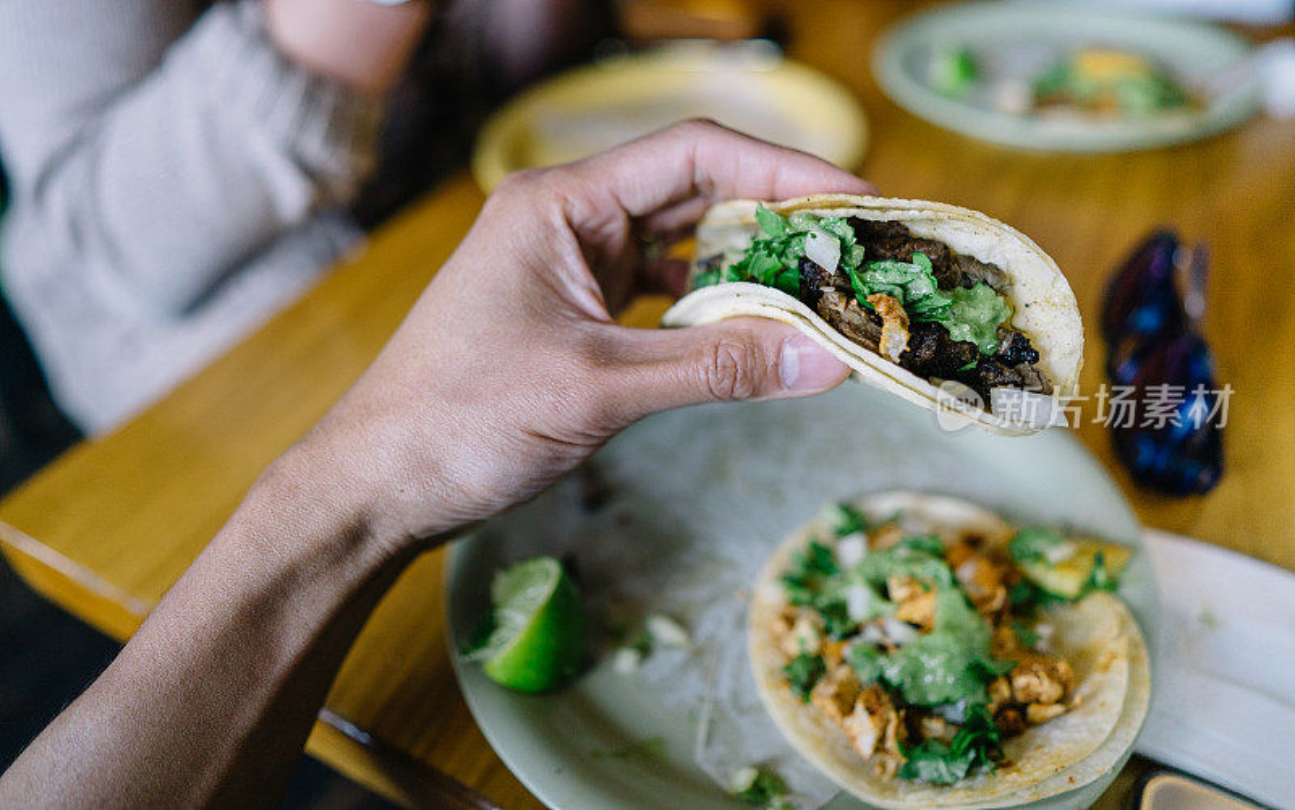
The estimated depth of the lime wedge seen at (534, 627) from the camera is 34 centimeters.
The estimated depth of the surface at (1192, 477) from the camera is 40 centimeters.
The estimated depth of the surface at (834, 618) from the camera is 39 centimeters.
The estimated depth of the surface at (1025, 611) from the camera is 38 centimeters.
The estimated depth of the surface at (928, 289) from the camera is 34 centimeters.
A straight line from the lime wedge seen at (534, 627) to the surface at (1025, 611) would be 20 centimeters long.
